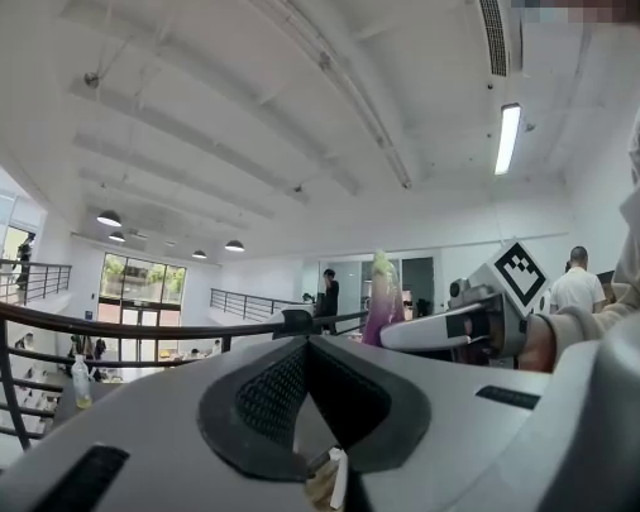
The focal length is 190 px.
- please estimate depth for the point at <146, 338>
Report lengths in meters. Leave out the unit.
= 0.8
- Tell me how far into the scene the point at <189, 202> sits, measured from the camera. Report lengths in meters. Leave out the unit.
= 4.9
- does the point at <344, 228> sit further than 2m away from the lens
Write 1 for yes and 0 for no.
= 1
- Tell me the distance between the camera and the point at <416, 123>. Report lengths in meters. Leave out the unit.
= 2.2
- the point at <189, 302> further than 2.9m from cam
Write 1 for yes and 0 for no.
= 1
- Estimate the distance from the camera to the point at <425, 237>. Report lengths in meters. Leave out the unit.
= 3.4
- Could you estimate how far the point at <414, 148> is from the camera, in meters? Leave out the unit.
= 2.7
